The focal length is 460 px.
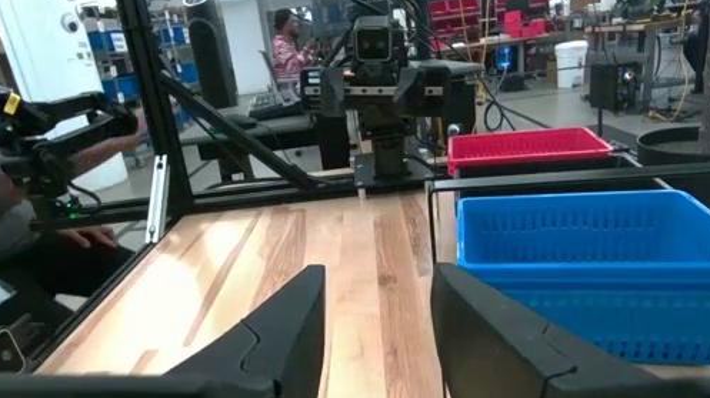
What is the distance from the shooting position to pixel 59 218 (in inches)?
31.31

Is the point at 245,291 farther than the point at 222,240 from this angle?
No

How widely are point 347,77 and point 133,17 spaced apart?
0.358 meters

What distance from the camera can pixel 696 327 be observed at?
0.289 metres

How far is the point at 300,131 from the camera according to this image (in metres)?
1.235

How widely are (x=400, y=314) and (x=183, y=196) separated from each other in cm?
53.1

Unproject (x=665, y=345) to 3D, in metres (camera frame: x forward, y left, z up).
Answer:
(0.299, -0.196, -0.093)

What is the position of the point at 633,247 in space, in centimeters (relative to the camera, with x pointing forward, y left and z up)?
(36.7, -21.5, -3.8)

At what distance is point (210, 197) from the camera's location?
0.855 m

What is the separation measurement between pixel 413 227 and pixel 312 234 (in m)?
0.138

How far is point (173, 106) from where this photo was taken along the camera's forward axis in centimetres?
75.8

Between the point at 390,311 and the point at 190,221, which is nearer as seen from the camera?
the point at 390,311

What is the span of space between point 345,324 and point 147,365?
0.589 ft

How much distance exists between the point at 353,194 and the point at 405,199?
0.103 meters

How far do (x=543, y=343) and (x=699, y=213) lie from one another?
328 mm

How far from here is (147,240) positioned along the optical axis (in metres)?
0.700

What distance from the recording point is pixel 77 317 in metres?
0.498

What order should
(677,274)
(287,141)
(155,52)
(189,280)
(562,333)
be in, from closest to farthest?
(562,333), (677,274), (189,280), (155,52), (287,141)

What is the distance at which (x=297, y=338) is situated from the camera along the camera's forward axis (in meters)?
0.070

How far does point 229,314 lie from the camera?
467 mm

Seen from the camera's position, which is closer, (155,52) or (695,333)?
(695,333)

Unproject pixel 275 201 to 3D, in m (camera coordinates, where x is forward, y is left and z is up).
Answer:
(0.802, 0.141, -0.005)

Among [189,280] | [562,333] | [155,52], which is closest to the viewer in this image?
[562,333]
